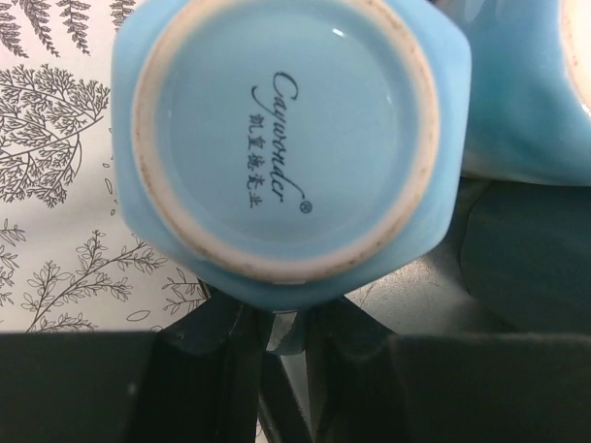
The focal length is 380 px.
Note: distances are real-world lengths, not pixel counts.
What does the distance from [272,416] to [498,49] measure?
0.531 ft

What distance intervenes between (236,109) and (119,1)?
12.1 centimetres

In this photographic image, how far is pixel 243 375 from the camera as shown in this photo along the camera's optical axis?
6.3 cm

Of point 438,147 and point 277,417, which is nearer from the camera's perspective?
point 438,147

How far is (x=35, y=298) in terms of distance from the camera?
0.17 metres

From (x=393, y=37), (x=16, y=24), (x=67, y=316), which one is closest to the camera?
(x=393, y=37)

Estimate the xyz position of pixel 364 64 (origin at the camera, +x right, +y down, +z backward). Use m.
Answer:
(0.014, -0.032, -0.077)

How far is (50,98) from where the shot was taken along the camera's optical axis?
0.16 meters

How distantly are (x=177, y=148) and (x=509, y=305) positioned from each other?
0.475 feet

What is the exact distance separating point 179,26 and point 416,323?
0.550ft

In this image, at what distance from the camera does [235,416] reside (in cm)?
6.3

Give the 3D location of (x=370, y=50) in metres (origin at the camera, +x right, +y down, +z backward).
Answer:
(0.015, -0.034, -0.077)

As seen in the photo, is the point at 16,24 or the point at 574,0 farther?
the point at 16,24

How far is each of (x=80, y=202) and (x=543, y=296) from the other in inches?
7.50

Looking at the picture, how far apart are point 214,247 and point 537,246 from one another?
0.390 ft

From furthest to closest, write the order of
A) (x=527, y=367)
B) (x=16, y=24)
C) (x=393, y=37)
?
(x=16, y=24) → (x=393, y=37) → (x=527, y=367)

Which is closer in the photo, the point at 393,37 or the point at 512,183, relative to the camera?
the point at 393,37

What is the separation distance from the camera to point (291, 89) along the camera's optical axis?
0.08 metres

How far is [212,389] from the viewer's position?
0.05 metres

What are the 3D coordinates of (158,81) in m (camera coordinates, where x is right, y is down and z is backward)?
(-0.028, -0.028, -0.076)

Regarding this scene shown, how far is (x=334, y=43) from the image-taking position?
7.7 cm

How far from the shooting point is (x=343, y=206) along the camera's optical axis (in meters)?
0.08

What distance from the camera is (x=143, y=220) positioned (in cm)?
8.2
